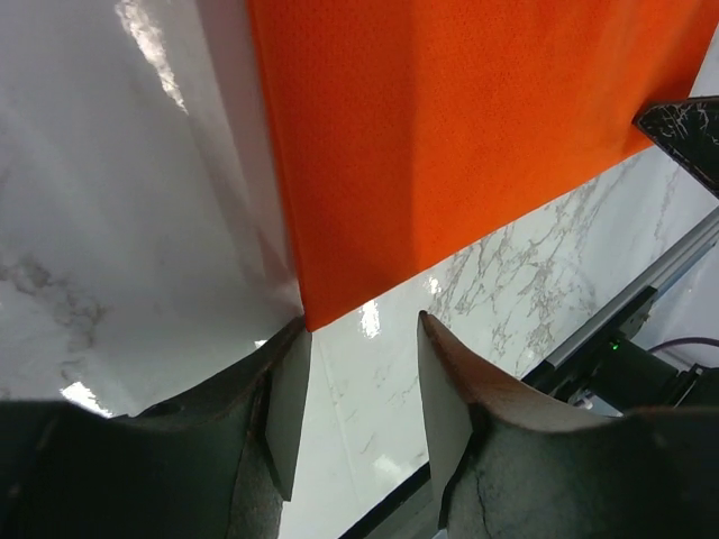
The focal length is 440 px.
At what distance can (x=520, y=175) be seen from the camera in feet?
0.587

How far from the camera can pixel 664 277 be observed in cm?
47.7

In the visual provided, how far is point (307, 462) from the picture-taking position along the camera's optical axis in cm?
19.9

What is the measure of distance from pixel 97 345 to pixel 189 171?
0.162ft

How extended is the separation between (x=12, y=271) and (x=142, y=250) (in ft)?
0.081

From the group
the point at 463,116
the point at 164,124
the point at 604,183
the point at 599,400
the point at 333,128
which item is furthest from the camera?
the point at 599,400

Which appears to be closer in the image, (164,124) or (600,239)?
(164,124)

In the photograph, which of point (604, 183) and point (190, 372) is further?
point (604, 183)

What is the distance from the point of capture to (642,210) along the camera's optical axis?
0.326 meters

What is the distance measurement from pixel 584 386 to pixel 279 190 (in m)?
0.411

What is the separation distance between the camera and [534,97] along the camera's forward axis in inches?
6.21

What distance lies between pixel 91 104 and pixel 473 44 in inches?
4.02

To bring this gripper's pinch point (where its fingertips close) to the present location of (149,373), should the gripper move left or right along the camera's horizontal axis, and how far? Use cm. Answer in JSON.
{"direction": "left", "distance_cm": 5.9}

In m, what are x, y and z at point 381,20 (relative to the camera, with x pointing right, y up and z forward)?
(0.004, 0.062, 0.107)

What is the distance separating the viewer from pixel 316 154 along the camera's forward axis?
0.381ft

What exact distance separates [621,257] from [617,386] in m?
0.128

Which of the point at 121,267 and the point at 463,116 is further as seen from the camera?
the point at 463,116

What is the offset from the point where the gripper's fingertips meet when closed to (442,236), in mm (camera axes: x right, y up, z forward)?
(30, 32, 17)

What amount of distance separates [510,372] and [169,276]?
267mm

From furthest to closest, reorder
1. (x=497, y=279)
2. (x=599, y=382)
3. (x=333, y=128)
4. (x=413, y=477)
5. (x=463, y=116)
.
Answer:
(x=599, y=382) > (x=413, y=477) > (x=497, y=279) > (x=463, y=116) > (x=333, y=128)

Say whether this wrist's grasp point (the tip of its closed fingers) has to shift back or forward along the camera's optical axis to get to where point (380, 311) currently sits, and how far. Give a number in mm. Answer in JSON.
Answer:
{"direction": "forward", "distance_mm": 27}

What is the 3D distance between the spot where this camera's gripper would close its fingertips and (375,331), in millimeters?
33

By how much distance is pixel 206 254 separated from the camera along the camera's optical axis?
0.115 metres

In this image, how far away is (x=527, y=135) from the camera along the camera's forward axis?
0.167 metres

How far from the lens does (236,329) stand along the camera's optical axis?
13.4 centimetres

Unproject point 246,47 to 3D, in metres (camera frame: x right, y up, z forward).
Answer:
(-0.026, 0.049, 0.096)

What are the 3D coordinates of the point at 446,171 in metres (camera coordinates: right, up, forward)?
(0.027, 0.034, 0.150)
